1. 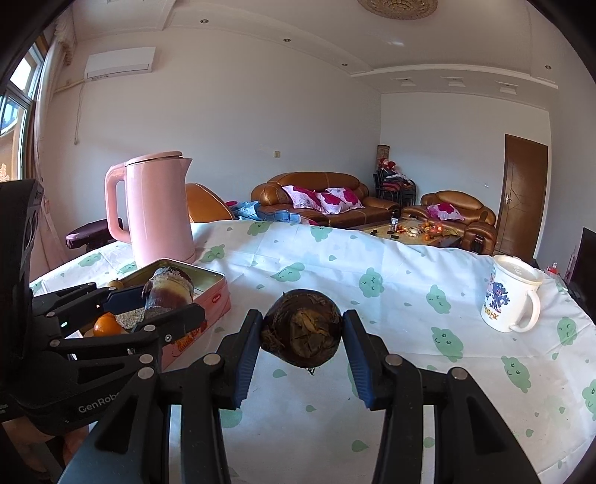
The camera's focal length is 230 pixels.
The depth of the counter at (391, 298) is 13.3 inches.
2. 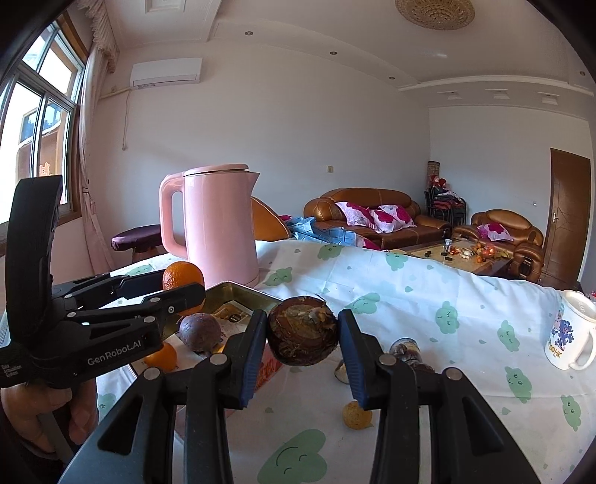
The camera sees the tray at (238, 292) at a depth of 13.3 inches.
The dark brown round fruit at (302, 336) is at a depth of 4.2 inches.
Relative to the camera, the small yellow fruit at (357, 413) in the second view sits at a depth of 6.1 inches.
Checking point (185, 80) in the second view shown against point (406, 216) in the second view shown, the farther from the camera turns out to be point (406, 216) in the second view shown.
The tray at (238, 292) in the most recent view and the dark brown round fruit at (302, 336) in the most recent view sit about 9.9 inches from each other.
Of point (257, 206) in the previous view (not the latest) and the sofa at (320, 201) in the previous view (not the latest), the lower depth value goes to point (257, 206) in the previous view (not the latest).
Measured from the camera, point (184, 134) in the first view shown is 79.4 inches away.
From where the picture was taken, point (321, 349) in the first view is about 4.1 inches away.
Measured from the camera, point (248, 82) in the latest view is 81.7 inches away.
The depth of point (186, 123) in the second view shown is 75.5 inches.
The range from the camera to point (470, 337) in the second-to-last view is 9.3 inches.
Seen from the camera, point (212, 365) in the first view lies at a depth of 2.8 inches.
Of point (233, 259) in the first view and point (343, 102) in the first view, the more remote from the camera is point (343, 102) in the first view.
